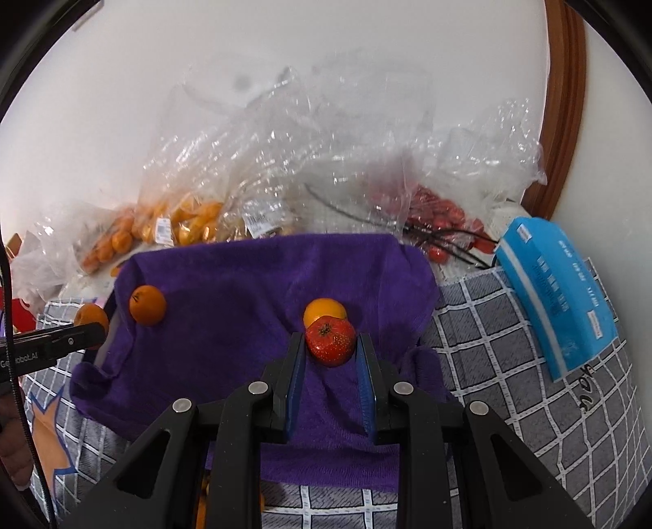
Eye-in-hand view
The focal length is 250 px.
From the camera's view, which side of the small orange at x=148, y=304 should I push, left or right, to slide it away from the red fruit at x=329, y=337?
right
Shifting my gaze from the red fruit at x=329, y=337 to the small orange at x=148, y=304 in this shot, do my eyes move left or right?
left
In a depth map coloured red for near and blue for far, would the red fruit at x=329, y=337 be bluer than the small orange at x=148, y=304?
no
